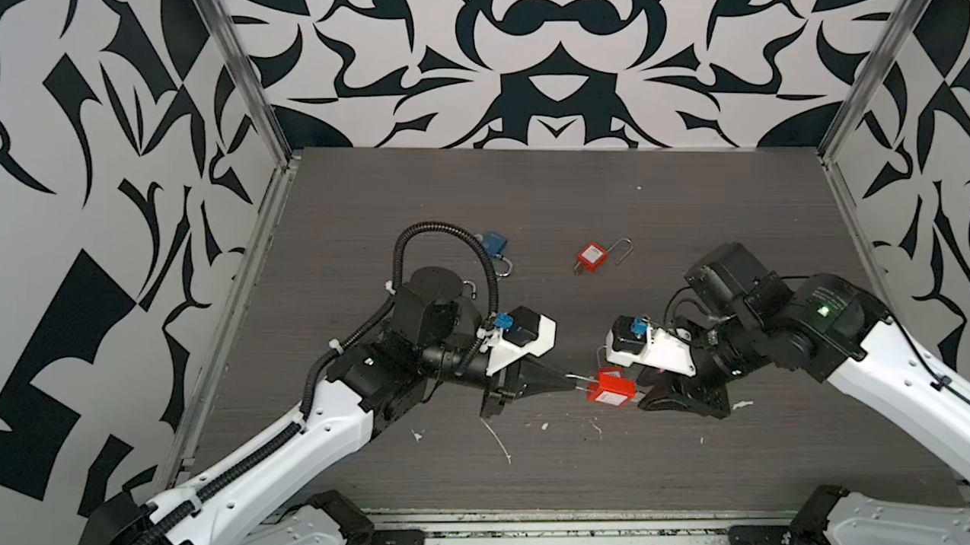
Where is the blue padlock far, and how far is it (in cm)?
(492, 243), 107.8 cm
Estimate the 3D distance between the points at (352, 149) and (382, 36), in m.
0.297
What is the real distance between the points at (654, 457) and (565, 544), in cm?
17.6
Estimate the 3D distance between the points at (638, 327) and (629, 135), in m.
0.752
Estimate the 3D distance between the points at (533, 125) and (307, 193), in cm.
51.2
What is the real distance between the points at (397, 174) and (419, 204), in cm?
12.5
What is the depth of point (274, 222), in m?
1.149
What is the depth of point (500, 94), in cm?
118.7
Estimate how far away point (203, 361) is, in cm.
98.8
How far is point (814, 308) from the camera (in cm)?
49.5
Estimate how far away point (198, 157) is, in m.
0.988
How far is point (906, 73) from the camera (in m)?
1.065
